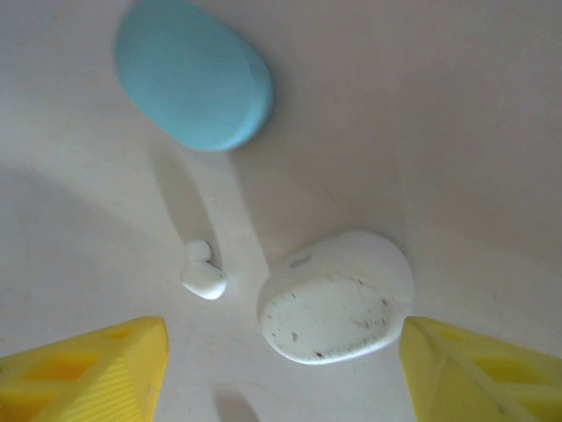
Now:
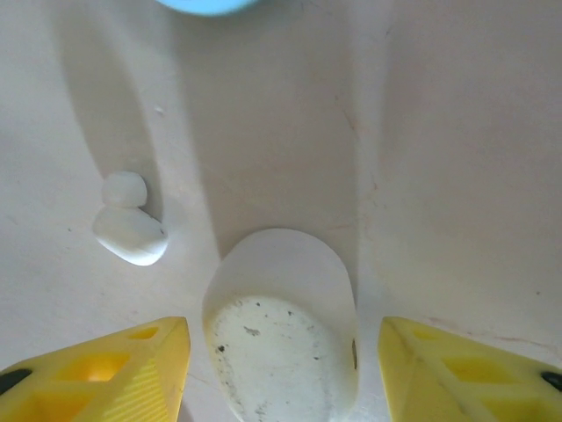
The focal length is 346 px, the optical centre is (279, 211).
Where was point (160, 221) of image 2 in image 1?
[220, 268]
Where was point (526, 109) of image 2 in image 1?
[435, 166]
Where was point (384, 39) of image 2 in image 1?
[334, 139]
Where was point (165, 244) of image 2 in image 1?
[224, 283]
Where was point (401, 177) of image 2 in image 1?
[366, 220]
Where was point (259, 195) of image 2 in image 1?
[279, 244]
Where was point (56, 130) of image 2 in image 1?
[156, 219]
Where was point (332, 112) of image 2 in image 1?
[313, 186]
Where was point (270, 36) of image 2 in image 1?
[268, 148]
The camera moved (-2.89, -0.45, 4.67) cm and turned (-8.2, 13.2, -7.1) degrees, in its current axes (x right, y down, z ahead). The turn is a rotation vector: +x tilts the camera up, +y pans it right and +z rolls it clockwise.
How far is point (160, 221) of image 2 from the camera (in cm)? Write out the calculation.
In image 1: (220, 268)
Lens distortion: small
Without the rotation = (220, 268) rotated by (8.2, -13.2, 7.1) degrees = (130, 207)
Shift in x = 130 - 160 = -30 px
Pixels from centre = 130 - 279 = -149 px
Depth = (focal length × move right - pixels from centre × move ahead) / shift = (346 × (-2.89) - (-149) × 4.67) / (-30) = (-999.94 - (-695.83)) / (-30) = -304.11 / (-30) = 10.1 cm
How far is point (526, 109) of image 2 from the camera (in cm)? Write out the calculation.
In image 1: (435, 166)
Lens distortion: small
Without the rotation = (435, 166) rotated by (8.2, -13.2, 7.1) degrees = (356, 134)
Shift in x = 356 - 526 = -170 px
Pixels from centre = 356 - 279 = 77 px
Depth = (focal length × move right - pixels from centre × move ahead) / shift = (346 × (-2.89) - 77 × 4.67) / (-170) = (-999.94 - 359.59) / (-170) = -1359.53 / (-170) = 8.0 cm
